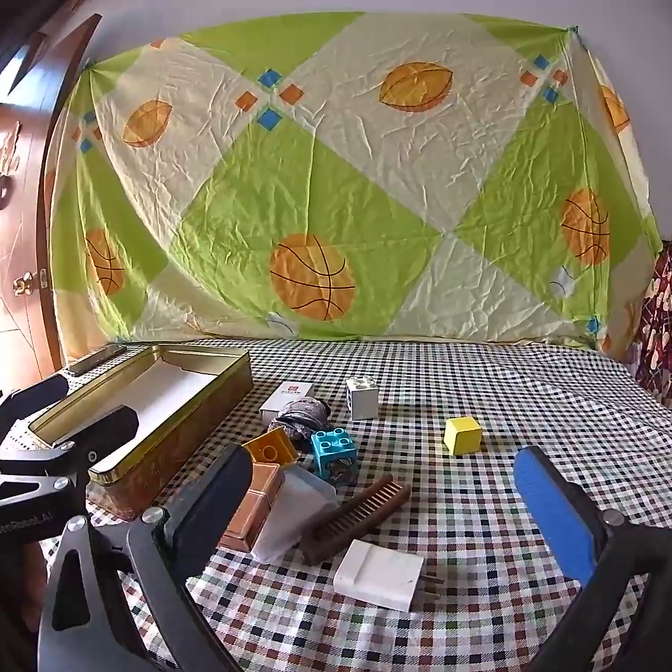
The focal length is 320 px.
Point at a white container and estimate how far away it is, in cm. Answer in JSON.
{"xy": [362, 391], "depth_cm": 34.5}
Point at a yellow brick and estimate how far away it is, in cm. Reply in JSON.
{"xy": [462, 432], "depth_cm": 28.6}
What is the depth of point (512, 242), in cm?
52.5
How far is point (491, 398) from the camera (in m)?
0.406
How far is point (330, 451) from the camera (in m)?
0.240
